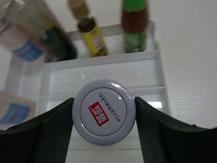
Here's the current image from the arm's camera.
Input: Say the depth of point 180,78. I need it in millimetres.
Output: roughly 293 mm
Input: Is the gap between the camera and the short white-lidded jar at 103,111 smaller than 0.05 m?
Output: no
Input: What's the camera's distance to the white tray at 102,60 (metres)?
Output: roughly 0.329 m
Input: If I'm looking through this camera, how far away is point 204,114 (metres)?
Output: roughly 0.262 m
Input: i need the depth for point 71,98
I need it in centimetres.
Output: roughly 13.6 cm
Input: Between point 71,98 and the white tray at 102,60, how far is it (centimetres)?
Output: roughly 20.5 cm
